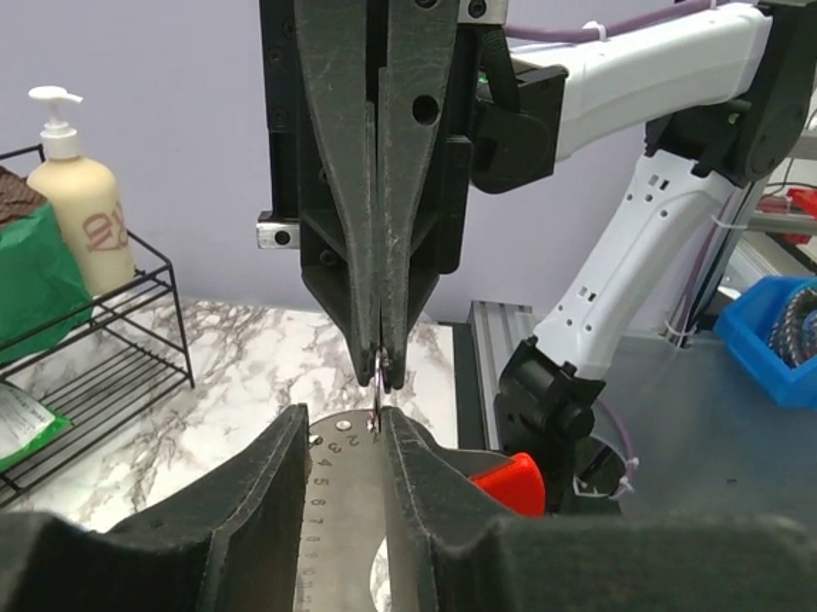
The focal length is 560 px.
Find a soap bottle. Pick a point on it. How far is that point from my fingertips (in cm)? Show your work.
Where the fingertips would meet: at (342, 418), depth ≈ 14.9 cm
Soap bottle: at (76, 184), depth ≈ 50.1 cm
Ahead = object depth − fingertip depth = 50.1 − 14.9 = 35.2 cm
Right of the fingertips ≈ -25.7 cm
Down from the fingertips ≈ -16.7 cm
Distance = √(ahead² + right² + down²) = √(35.2² + (-25.7)² + (-16.7)²) = 46.7 cm
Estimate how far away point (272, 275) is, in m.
0.833
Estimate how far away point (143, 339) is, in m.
0.737
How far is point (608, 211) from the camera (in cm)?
74.3
